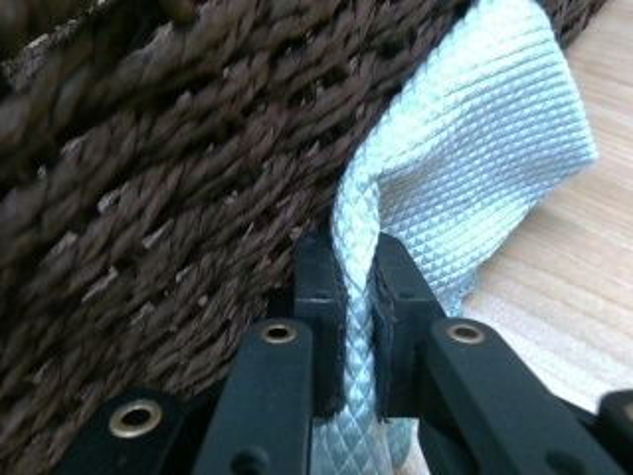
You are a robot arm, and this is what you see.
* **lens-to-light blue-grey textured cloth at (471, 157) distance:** 9.8cm.
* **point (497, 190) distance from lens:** 11.2cm.
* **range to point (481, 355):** 6.5cm.
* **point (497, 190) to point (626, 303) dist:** 6.2cm.
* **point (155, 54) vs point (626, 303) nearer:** Point (155, 54).
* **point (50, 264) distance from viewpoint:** 7.2cm.
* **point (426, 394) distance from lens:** 7.5cm.
